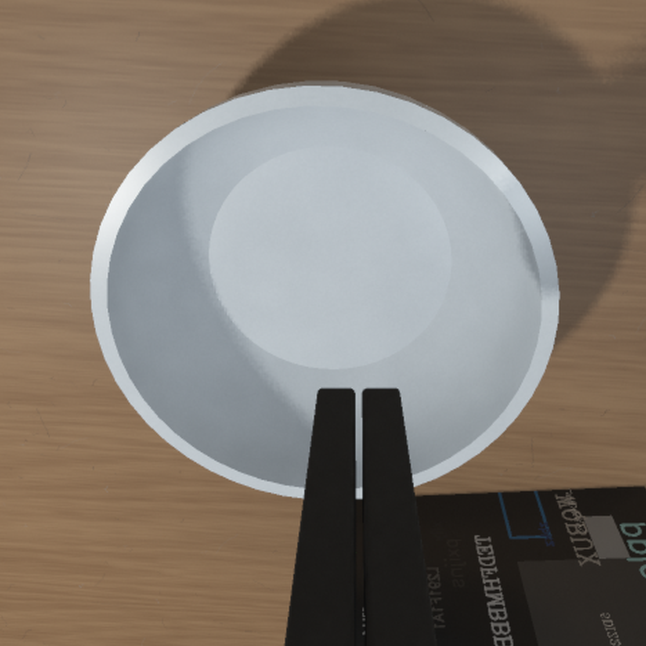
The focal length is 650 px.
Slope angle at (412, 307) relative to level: 0°
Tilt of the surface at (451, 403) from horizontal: 69°
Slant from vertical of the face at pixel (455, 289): 51°
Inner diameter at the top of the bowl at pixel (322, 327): 10 cm
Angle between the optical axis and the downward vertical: 29°
